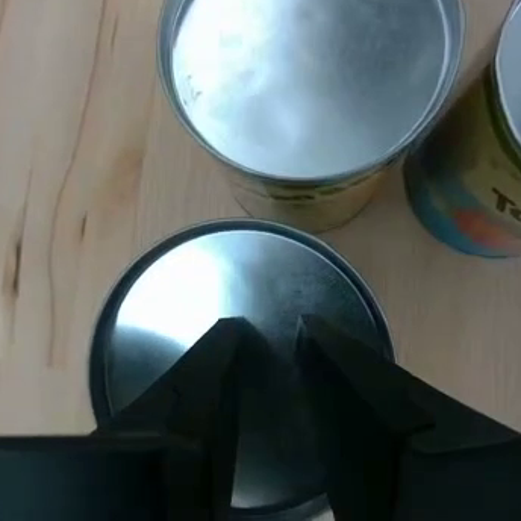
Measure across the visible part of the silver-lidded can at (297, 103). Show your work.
Physical size ≈ 6.1 cm
Opposite edges: (171, 103), (443, 103)
Size in pixels = 443 − 171 = 272 px
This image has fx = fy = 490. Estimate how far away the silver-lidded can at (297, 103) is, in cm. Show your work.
Depth = focal length × physical size / size in pixels = 490 × 6.1 / 272 = 11.0 cm
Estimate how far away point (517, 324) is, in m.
0.209
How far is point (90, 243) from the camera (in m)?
0.263
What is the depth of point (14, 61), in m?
0.279
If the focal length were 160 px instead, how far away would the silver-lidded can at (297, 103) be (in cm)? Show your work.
Depth = focal length × physical size / size in pixels = 160 × 6.1 / 272 = 3.6 cm
